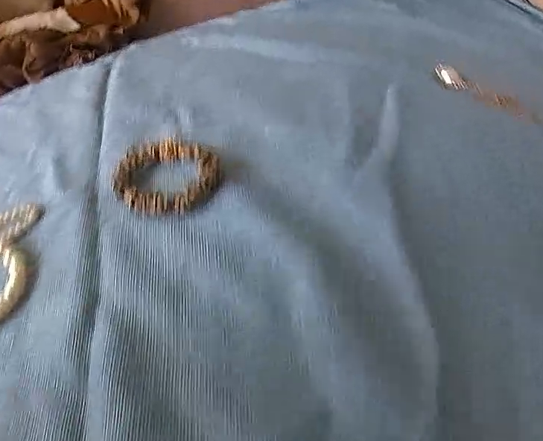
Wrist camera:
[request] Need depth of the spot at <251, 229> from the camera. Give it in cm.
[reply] Somewhere near 20.9 cm.
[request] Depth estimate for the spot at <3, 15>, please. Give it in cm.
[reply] Looks like 39.1 cm.
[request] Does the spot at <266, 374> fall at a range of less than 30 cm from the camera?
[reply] yep
